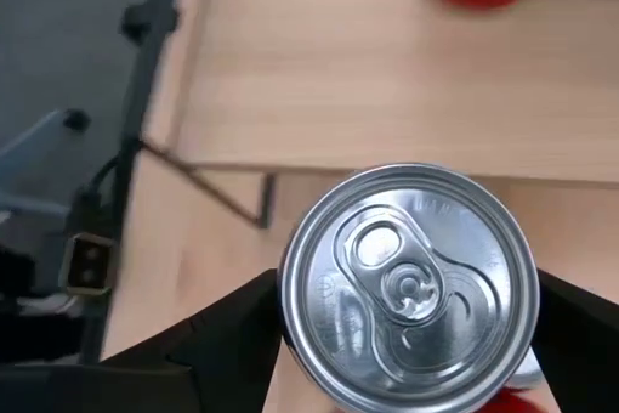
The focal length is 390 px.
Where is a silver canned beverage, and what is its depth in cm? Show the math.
Pixel: (410, 281)
Edges: (317, 202), (501, 386)
Apparent size = √((501 − 317)² + (386 − 202)²) = 260 px
Actual size ≈ 5.9 cm
Depth = focal length × actual size ÷ apparent size = 390 × 5.9 ÷ 260 = 8.8 cm
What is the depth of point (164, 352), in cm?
6.1
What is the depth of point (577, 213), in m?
0.322
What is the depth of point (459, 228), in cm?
9.4
